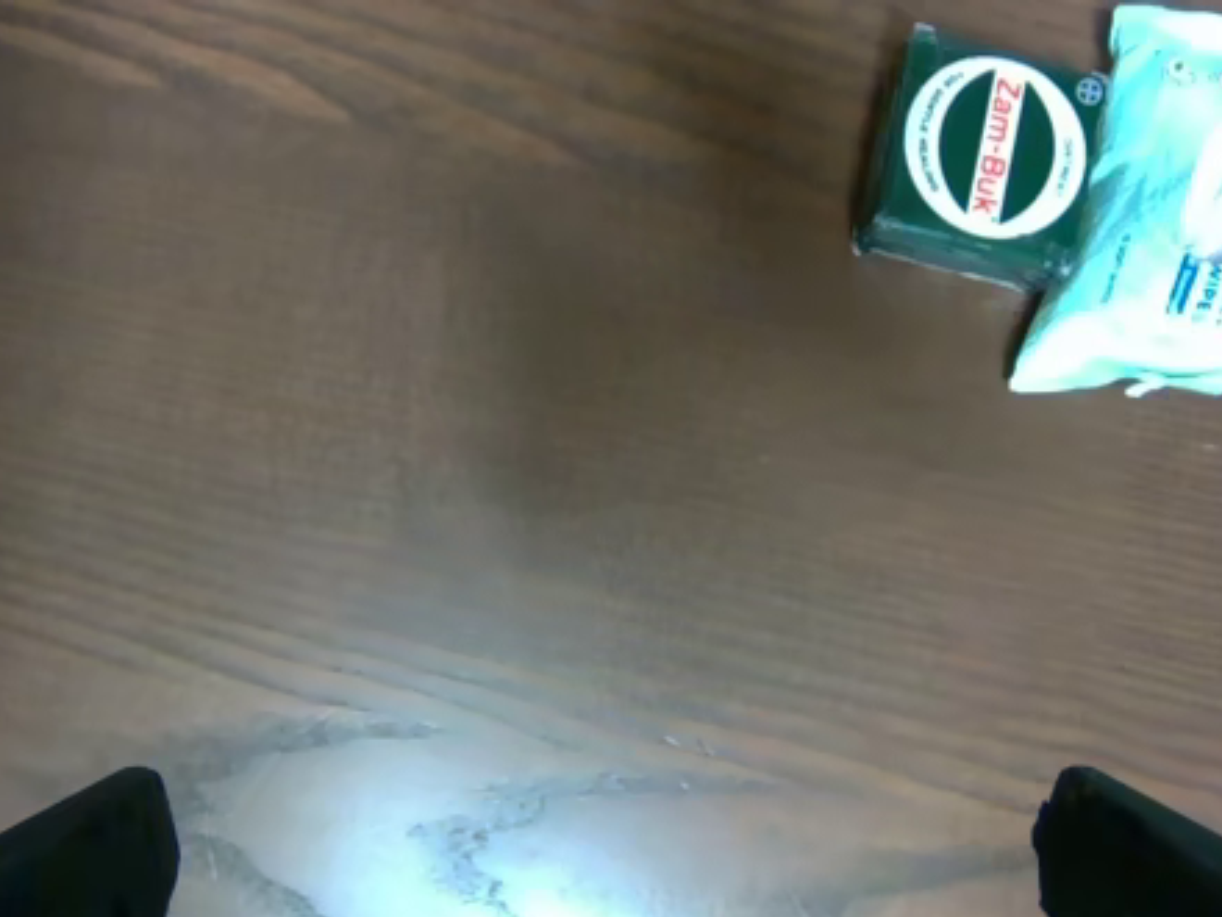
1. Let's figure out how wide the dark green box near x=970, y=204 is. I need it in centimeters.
roughly 6.2 centimeters
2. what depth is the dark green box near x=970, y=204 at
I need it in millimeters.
It's 265 millimeters away.
